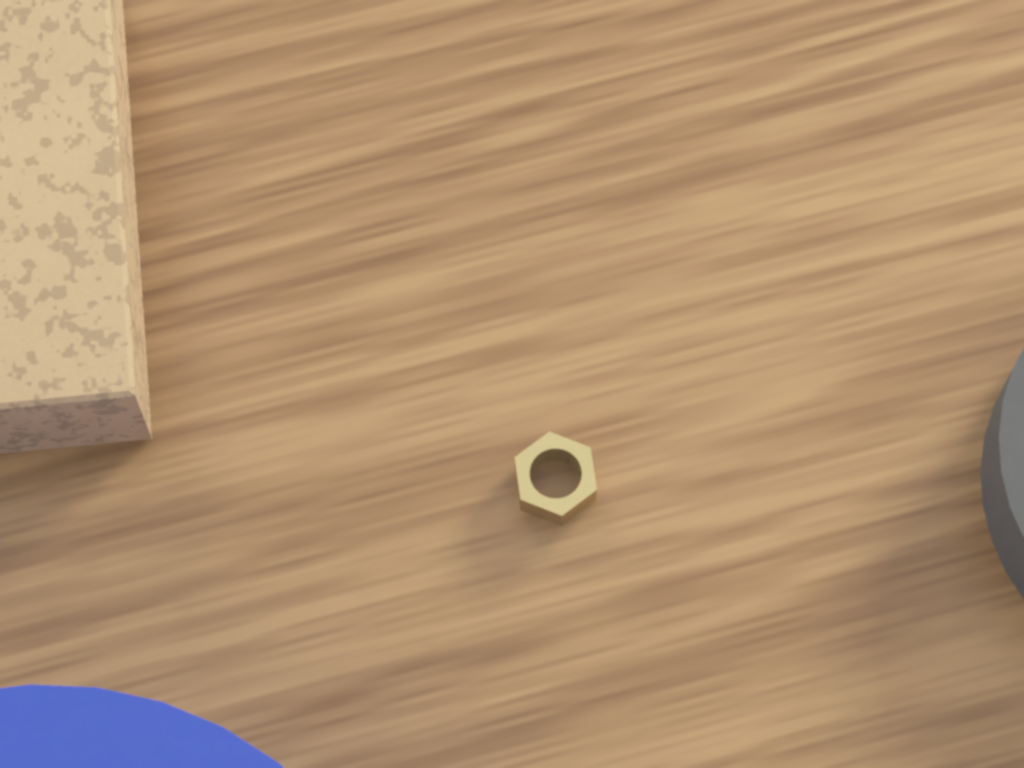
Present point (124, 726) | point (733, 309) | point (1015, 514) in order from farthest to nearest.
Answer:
point (733, 309)
point (1015, 514)
point (124, 726)

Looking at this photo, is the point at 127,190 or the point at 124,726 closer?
the point at 124,726

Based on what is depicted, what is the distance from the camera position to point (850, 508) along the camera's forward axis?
0.480 meters

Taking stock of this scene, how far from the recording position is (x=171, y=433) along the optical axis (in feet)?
1.588

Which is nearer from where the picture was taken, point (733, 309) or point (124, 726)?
point (124, 726)

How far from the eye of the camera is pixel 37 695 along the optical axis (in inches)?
16.55

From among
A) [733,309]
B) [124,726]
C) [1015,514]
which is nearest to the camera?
[124,726]

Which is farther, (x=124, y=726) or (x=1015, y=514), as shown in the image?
(x=1015, y=514)

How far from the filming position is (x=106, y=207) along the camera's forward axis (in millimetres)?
471

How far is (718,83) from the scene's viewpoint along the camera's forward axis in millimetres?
505

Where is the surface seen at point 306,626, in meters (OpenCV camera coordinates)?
(-0.034, 0.040, 0.473)

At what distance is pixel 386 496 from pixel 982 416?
0.102 m

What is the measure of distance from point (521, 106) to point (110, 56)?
0.241ft

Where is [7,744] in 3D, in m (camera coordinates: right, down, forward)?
(-0.074, 0.053, 0.418)

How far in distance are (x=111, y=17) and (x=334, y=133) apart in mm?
45

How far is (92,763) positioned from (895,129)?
0.184 metres

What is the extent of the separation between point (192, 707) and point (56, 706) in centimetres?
5.1

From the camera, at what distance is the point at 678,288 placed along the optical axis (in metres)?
0.493

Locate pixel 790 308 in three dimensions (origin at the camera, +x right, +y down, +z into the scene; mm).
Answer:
(48, -13, 492)

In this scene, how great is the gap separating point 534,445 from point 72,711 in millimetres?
97

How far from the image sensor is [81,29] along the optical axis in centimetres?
48.1

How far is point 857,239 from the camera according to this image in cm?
49.6

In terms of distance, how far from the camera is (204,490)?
0.481 meters
